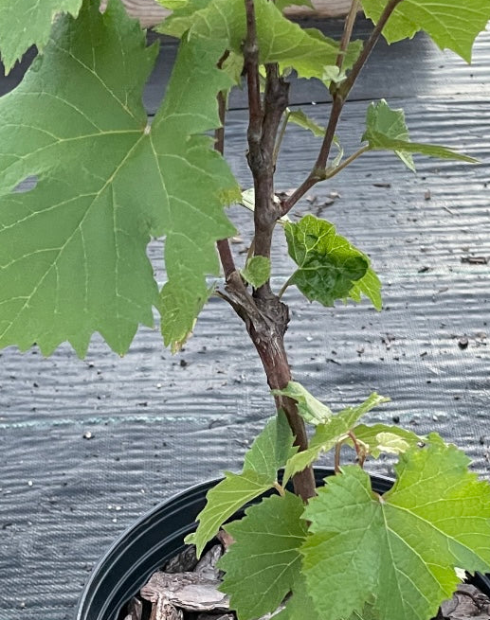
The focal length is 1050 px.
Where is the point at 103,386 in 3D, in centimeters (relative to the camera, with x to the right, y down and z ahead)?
(-30, 17, 226)

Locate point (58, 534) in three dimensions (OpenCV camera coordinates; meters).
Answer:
(-0.35, 0.42, 1.97)

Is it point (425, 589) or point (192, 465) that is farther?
point (192, 465)

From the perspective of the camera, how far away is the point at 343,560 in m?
0.89

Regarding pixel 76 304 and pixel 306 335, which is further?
pixel 306 335

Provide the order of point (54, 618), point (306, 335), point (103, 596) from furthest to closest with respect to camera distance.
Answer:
point (306, 335)
point (54, 618)
point (103, 596)

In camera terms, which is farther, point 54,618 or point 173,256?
point 54,618

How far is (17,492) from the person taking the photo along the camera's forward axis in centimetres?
204

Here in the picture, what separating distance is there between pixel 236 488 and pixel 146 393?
1218 mm

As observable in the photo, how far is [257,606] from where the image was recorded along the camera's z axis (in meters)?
1.04

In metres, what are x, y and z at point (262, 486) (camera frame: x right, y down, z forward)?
(0.02, 0.18, 1.05)

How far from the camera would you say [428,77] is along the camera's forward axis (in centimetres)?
329

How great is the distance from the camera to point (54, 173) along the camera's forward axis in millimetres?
791

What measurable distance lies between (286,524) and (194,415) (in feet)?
3.83

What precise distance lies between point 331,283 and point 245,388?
1369 mm

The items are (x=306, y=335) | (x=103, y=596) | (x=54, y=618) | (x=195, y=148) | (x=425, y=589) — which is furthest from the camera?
(x=306, y=335)

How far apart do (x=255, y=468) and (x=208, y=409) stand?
3.61 feet

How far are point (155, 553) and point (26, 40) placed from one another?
847 millimetres

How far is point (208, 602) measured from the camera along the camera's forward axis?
138 centimetres

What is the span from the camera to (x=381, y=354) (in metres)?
2.30

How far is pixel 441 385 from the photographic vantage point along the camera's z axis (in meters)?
2.22

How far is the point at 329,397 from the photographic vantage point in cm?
221

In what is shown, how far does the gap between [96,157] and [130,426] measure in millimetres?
1420
